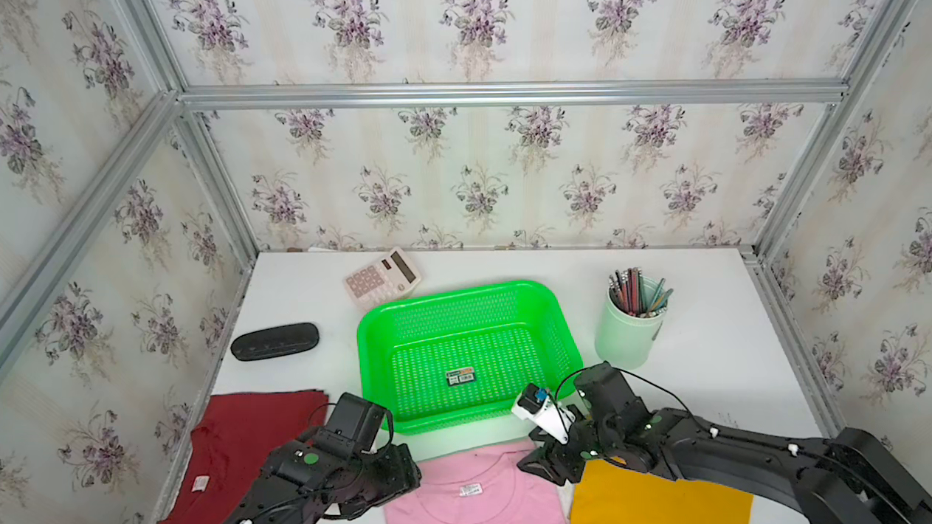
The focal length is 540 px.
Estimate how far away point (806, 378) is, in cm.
104.0
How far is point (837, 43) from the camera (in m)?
0.928
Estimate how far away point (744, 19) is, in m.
0.900
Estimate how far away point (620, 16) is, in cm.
90.0
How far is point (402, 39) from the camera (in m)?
0.929
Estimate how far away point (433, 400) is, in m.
0.990
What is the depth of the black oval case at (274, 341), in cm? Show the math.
Physical size ≈ 16.5 cm
Edge pixels: (230, 350), (318, 332)
Apparent size = √((318 − 230)² + (350 − 332)²) = 90 px
Depth = focal length × physical size / apparent size = 540 × 16.5 / 90 = 99.0 cm
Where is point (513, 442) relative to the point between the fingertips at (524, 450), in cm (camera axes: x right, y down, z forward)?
-1.3, 0.5, 6.8
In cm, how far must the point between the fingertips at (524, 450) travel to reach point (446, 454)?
14.4
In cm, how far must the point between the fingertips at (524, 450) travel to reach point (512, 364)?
21.2
